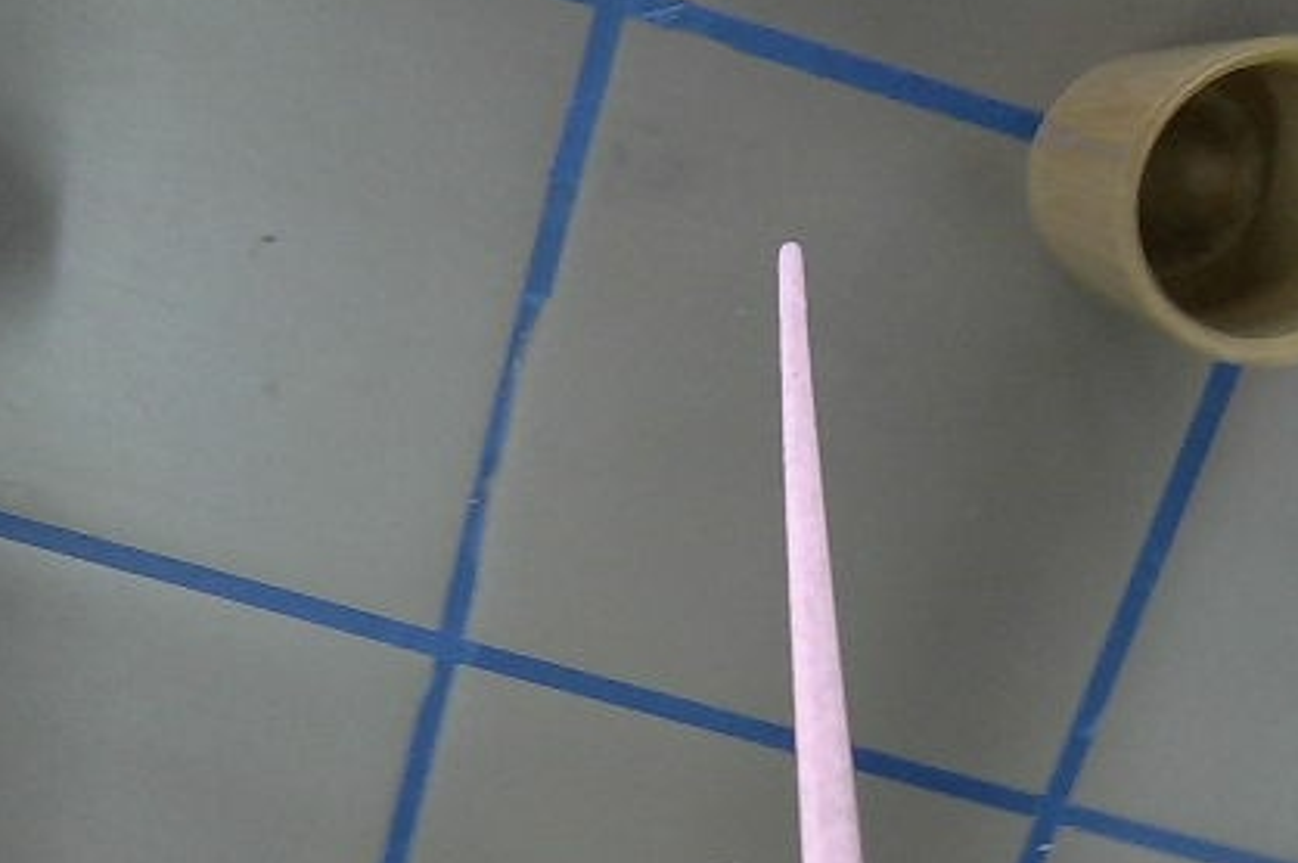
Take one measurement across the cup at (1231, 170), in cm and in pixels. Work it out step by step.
True size ~ 8.1 cm
Endpoints: (1215, 43), (1255, 361)
Apparent size = sqrt((1255 - 1215)**2 + (361 - 43)**2) = 321 px
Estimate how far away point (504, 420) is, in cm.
51.2
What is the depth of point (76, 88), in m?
0.481
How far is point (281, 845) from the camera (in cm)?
56.3
